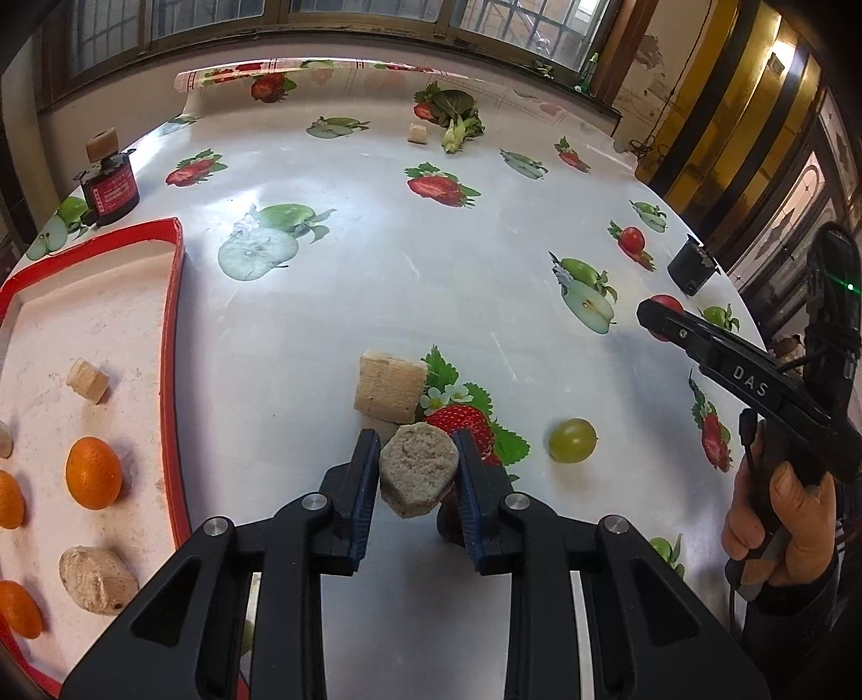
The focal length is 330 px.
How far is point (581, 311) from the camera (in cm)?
24.7
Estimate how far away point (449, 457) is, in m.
0.099
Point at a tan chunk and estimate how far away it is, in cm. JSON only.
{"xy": [390, 387], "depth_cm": 14.8}
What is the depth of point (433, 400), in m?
0.177
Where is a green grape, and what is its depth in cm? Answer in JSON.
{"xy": [572, 441], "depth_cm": 15.9}
